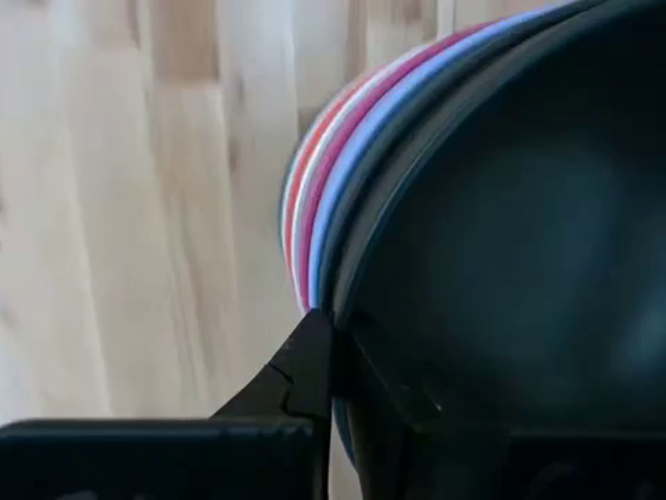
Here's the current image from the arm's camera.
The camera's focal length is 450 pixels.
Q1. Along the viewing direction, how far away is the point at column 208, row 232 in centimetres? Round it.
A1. About 28cm

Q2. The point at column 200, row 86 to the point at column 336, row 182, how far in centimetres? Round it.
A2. About 19cm

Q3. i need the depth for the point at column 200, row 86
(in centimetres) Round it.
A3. About 26cm

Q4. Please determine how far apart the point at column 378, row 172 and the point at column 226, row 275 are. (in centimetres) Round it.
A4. About 21cm

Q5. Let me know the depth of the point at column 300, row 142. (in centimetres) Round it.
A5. About 28cm

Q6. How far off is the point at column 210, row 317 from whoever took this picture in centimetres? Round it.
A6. About 29cm

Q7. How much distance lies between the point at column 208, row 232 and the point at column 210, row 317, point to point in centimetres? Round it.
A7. About 6cm

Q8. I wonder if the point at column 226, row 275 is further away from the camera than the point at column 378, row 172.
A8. Yes

